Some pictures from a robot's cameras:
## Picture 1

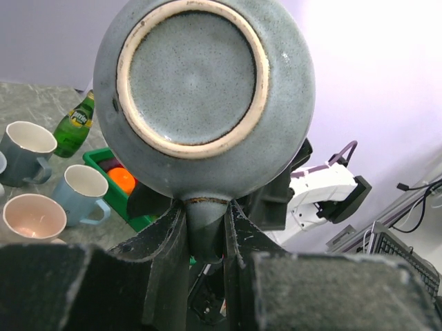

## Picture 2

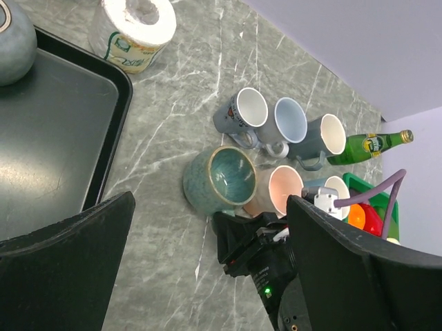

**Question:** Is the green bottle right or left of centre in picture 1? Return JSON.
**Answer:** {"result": "left"}

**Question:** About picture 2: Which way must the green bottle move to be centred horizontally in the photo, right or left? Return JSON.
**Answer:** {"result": "left"}

